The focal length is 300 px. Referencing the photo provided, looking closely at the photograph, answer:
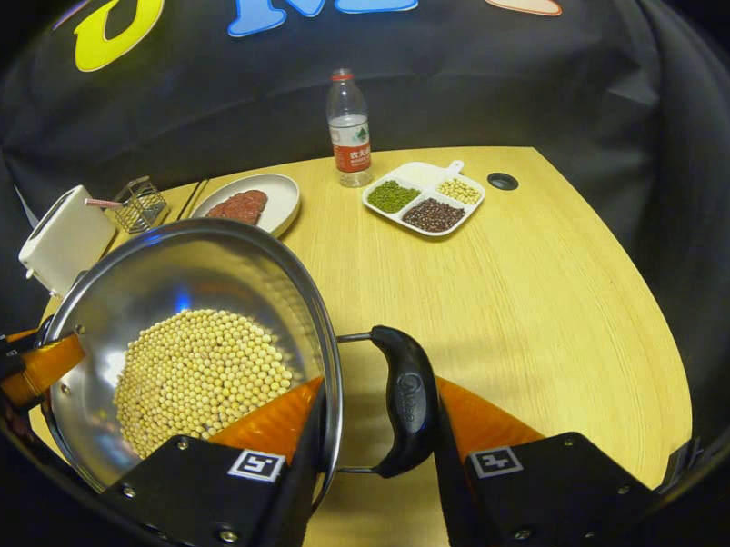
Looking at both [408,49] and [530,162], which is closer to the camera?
[408,49]

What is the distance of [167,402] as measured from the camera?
15.7 cm

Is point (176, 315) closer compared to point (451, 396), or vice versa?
point (451, 396)

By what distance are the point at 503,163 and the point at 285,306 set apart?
510 mm

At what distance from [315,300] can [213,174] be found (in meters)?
0.610

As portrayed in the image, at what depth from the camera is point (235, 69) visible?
0.373 m

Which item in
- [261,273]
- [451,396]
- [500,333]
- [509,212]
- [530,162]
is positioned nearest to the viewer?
[451,396]

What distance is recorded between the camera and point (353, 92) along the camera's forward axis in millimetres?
346

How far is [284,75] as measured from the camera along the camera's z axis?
1.321 ft

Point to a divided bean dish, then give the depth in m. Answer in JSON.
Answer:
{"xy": [424, 197], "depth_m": 0.413}

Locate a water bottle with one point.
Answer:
(349,127)

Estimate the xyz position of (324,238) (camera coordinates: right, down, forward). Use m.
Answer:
(-0.058, -0.056, 0.406)

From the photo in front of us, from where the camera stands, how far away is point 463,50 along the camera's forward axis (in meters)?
0.353

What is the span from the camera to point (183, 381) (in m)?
0.171

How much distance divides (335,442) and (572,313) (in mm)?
306

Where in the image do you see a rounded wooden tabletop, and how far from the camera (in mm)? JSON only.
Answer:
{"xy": [532, 290], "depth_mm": 301}

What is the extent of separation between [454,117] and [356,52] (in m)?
0.239

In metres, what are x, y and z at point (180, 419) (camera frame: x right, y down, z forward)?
(-0.130, 0.118, 0.150)

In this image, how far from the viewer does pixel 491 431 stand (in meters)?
0.081

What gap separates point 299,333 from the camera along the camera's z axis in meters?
0.176
